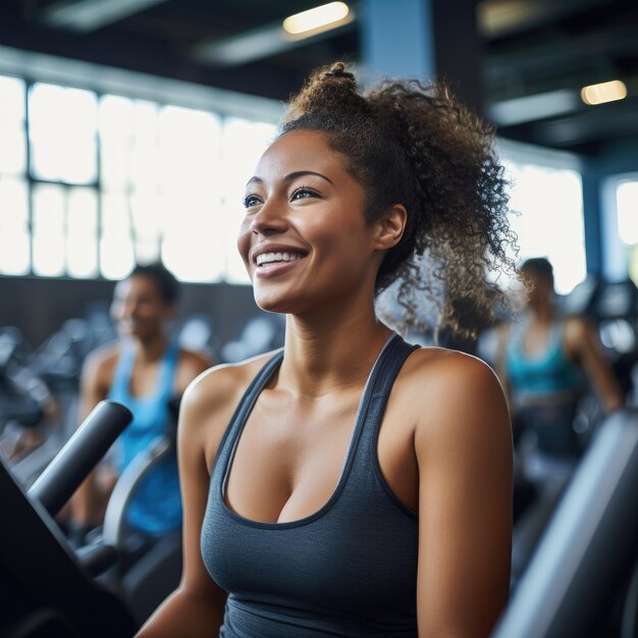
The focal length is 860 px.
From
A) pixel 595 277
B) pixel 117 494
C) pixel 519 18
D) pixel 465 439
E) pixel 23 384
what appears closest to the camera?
pixel 465 439

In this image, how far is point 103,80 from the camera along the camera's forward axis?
8.17 metres

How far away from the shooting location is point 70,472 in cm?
104

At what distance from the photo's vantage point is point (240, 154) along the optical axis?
30.9ft

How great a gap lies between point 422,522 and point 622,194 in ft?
43.4

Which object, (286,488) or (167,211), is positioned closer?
(286,488)

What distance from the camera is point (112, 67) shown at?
8.12 metres

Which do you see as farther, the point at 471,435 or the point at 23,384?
the point at 23,384

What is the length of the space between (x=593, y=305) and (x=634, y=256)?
8.46 m

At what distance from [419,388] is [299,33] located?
733 cm

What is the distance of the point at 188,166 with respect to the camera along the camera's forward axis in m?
8.90

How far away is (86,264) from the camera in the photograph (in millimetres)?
8148

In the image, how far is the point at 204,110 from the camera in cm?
909

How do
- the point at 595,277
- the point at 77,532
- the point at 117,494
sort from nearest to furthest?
1. the point at 117,494
2. the point at 77,532
3. the point at 595,277

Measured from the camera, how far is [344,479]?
0.96 metres

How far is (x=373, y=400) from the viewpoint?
40.4 inches

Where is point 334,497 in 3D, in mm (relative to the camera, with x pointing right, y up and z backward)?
(18, -199, -959)

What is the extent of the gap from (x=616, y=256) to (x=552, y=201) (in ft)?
4.34

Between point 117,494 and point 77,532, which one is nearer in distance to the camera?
point 117,494

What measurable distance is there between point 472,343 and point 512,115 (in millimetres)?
9488

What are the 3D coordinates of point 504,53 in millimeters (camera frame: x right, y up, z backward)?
(1860, 2655, -8633)

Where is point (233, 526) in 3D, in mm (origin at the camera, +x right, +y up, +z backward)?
(-101, -246, -1022)

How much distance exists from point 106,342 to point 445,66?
2.99 m
